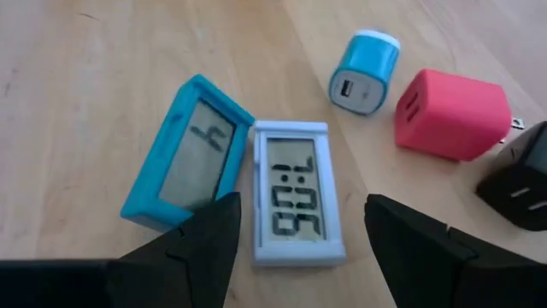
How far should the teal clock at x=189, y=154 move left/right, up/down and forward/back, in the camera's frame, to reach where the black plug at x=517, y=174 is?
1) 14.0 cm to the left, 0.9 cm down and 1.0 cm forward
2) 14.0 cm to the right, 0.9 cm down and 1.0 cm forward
2) 14.0 cm to the right, 0.9 cm down and 1.0 cm forward
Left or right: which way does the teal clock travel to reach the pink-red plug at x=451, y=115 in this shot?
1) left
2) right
2) right
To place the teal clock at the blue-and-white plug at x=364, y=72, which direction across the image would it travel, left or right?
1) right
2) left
1) right
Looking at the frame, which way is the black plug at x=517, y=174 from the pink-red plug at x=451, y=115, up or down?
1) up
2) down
2) down
